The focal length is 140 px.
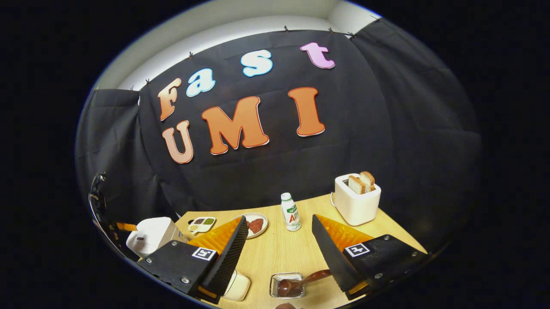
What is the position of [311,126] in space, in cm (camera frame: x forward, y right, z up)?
(74.0, 19.4, 19.6)

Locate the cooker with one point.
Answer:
(150, 234)

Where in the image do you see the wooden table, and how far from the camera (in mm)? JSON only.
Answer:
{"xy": [275, 253], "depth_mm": 379}

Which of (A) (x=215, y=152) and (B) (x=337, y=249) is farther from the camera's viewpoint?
(A) (x=215, y=152)

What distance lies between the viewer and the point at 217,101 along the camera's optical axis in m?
0.718

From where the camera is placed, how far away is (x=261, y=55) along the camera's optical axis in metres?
0.643

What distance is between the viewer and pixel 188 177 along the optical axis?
0.851 metres

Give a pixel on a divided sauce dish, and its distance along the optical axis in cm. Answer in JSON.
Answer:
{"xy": [201, 223], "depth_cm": 62.6}

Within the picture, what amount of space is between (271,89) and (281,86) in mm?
61

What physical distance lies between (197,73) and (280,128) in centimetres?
76.3

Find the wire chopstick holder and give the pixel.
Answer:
[277,292]

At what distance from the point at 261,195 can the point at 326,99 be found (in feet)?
2.541

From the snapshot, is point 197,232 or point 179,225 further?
point 179,225

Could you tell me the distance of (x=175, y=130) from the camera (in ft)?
2.527

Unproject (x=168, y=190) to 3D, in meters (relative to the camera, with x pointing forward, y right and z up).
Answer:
(0.896, -0.941, -0.329)

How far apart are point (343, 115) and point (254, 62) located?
65.7 cm

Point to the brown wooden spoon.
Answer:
[314,277]

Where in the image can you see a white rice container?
(238, 286)

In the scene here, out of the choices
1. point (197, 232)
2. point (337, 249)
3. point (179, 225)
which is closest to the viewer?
point (337, 249)

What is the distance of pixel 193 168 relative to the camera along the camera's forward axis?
0.830 metres

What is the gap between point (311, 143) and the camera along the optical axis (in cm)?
76.1

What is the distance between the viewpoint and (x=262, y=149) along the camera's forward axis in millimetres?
780

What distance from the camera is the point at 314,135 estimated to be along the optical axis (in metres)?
0.750
